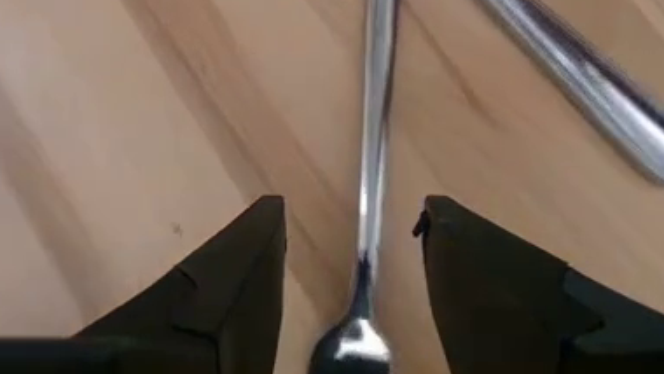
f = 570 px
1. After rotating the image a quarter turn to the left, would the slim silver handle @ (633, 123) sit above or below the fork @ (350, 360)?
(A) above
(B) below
(A)
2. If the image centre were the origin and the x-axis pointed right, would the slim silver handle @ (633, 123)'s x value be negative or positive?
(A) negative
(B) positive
(B)
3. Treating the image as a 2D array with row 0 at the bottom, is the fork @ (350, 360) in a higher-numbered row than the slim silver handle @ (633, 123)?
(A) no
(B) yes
(A)
